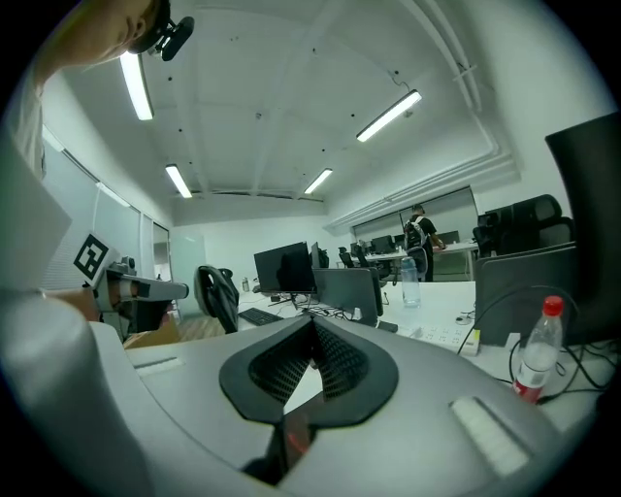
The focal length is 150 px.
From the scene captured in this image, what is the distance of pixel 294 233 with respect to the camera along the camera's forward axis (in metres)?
4.69

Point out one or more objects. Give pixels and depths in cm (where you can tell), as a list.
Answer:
- long white desk [441, 309]: 49.7 cm
- red-capped clear plastic bottle [538, 355]

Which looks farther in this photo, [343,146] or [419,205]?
[343,146]

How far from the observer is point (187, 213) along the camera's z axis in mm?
3307

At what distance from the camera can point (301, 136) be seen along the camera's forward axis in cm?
253.4

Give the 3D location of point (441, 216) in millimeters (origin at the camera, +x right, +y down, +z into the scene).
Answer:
(2720, -595, 2404)

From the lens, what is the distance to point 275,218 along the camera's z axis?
4493mm

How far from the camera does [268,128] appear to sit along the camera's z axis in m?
2.04

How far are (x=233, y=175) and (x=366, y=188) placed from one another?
363.4 cm

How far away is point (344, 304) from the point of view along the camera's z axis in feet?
2.48

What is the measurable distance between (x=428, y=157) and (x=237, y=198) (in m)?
4.98

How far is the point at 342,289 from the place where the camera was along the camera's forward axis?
76.5 cm

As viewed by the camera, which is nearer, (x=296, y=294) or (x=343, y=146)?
(x=296, y=294)

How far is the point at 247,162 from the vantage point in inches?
120.50

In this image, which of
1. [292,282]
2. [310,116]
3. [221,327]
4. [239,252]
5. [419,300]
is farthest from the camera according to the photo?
[239,252]

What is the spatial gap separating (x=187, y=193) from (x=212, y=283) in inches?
120.64

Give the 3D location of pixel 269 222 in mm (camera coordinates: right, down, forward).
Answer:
(-1305, -704, 4375)

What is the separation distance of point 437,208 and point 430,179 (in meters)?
0.82
